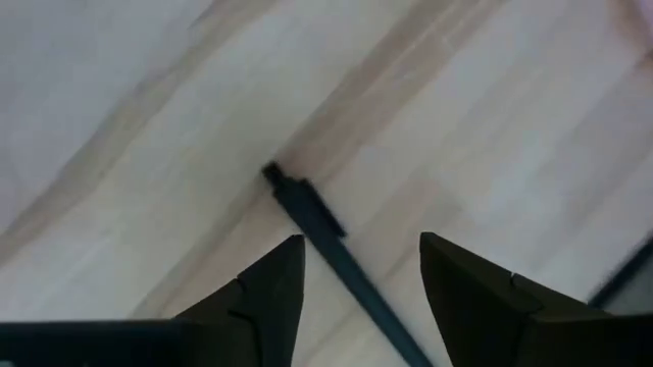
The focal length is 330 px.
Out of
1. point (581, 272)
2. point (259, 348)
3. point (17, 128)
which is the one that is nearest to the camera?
point (259, 348)

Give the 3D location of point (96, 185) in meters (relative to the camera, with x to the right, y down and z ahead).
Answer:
(-0.078, 0.000, 0.109)

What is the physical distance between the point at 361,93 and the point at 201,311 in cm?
9.2

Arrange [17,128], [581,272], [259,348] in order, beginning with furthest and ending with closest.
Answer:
[581,272] → [17,128] → [259,348]

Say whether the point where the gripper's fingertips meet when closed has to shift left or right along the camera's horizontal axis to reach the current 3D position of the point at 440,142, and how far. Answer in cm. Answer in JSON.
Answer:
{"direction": "right", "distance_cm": 3.5}

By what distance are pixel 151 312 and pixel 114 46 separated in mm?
94

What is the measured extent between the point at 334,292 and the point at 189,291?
59mm

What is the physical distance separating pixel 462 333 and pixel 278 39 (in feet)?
0.340

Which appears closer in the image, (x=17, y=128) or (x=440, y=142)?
(x=17, y=128)

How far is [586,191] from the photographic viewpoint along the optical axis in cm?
16.2

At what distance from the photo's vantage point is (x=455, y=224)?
14.8 centimetres

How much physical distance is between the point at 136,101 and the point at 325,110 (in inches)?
2.48

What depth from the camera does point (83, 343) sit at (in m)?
0.036

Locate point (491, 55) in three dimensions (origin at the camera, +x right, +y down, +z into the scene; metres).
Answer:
(0.065, -0.053, 0.131)

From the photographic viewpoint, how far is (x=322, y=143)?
124 millimetres

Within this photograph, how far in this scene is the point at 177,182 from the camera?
115 mm

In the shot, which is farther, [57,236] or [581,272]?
[581,272]

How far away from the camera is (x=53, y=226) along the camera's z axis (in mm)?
109

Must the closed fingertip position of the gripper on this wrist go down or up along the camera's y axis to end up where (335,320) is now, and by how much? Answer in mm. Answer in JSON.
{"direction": "down", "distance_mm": 40}

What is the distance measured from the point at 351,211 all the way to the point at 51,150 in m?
0.104

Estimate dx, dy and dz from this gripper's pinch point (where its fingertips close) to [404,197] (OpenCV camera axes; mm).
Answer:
(21, -14, 29)

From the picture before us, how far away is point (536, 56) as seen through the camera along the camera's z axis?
5.36 inches

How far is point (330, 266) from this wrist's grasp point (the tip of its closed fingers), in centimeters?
3.4

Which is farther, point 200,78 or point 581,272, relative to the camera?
point 581,272

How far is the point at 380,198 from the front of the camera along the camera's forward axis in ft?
0.446

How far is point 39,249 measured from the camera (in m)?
0.110

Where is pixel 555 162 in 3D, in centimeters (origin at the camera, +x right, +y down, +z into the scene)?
(10.5, -1.2, 15.3)
